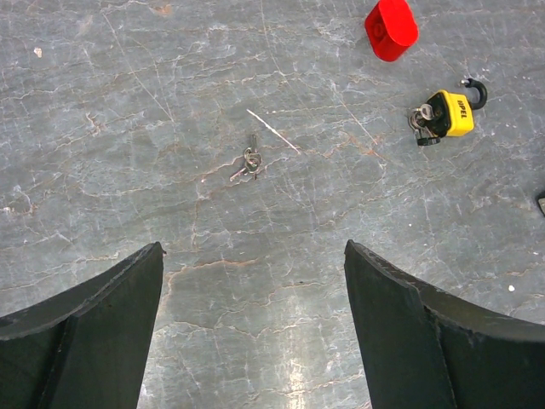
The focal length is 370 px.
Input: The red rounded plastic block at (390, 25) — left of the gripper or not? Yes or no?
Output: No.
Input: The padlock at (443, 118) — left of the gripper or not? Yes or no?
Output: No.
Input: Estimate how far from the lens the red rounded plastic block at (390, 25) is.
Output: About 39.2 cm.
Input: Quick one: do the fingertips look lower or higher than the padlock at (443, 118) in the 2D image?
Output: Lower.
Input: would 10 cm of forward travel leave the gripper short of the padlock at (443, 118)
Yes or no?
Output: Yes.
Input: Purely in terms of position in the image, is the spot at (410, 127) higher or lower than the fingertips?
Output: Higher.
